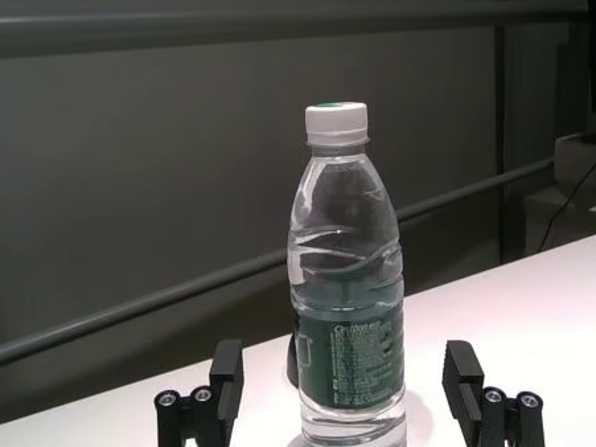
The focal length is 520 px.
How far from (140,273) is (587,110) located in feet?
3.57

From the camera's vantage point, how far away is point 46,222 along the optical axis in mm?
760

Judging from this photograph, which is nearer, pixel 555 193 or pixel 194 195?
pixel 194 195

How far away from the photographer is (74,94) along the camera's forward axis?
74.0cm

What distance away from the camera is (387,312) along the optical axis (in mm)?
279

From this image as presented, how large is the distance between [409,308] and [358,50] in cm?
64.4

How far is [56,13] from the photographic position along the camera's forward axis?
54.7 cm

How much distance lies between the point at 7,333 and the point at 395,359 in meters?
0.68

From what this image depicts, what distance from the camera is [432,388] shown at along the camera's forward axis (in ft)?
1.28

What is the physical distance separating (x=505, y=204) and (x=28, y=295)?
3.760 ft

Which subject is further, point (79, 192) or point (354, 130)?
point (79, 192)

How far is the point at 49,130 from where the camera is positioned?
73.3 centimetres

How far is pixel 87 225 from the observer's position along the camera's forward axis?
0.79 metres

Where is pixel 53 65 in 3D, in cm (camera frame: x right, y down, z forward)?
(-33.6, -21.8, 71.8)

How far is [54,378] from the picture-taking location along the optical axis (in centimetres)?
82.6

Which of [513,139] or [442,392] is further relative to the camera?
[513,139]

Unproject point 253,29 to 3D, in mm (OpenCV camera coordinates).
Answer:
(-60, -258, 688)

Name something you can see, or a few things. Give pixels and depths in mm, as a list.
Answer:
- bottle [348, 295]: 268 mm
